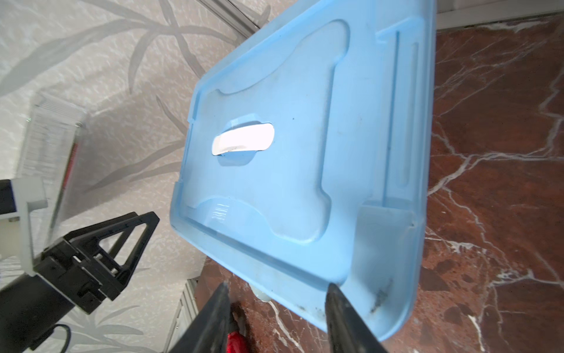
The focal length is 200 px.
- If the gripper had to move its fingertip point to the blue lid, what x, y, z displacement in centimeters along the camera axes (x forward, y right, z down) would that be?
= [4.8, 2.1, -3.0]
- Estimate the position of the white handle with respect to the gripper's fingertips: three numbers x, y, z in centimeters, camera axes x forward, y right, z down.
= [10.5, -2.0, -8.8]
